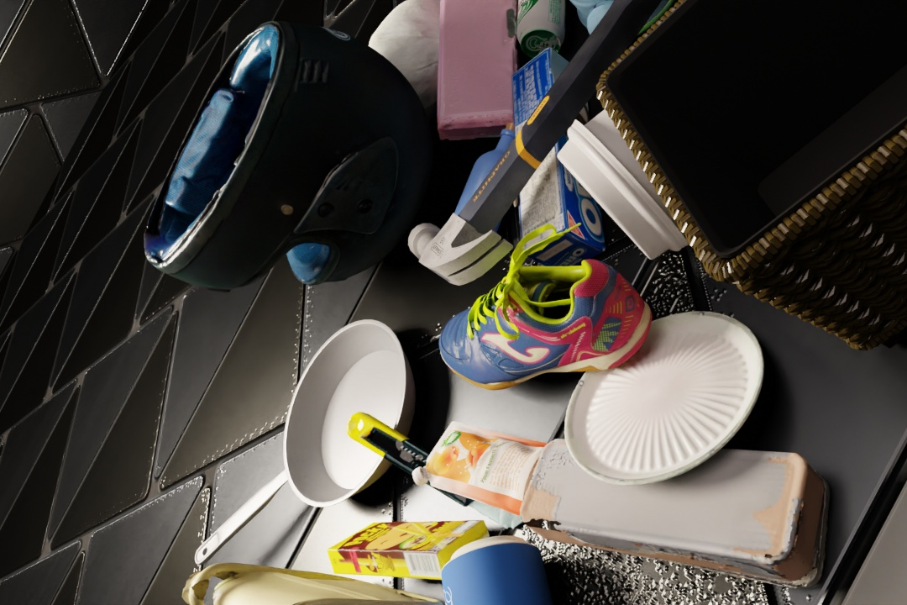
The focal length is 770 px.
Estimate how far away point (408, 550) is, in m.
0.67
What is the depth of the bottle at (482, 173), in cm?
79.6
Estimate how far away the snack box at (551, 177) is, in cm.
73.7
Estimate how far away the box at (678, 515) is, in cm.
53.5
